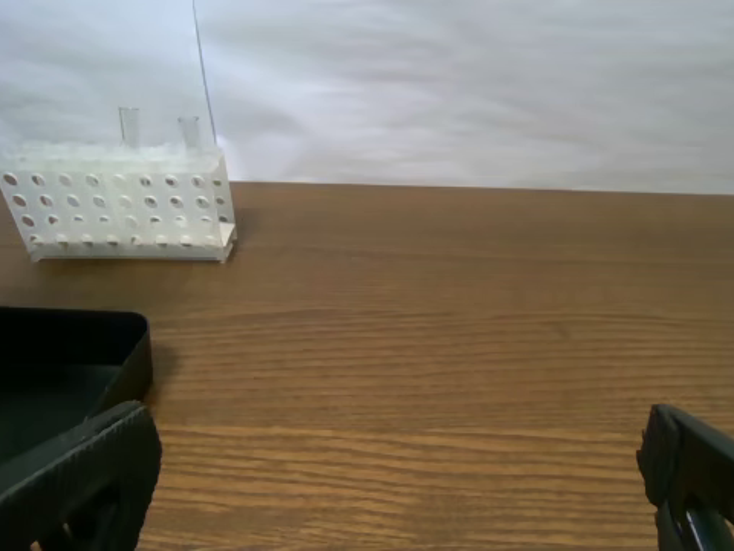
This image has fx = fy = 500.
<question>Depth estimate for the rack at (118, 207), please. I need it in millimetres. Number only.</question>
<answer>451</answer>
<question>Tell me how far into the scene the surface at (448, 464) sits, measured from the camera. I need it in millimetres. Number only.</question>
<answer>286</answer>
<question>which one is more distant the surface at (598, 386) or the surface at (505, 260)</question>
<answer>surface at (505, 260)</answer>
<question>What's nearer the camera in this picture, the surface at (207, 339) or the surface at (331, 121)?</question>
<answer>surface at (207, 339)</answer>
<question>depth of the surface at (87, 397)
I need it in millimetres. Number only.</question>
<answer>331</answer>
